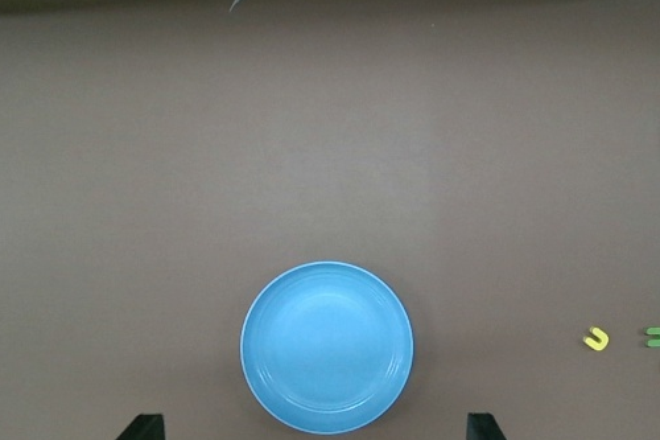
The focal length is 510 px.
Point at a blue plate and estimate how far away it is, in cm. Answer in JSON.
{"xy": [326, 340], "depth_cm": 60.3}
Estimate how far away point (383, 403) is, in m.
0.588
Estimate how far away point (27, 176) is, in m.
0.611
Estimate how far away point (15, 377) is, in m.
0.603
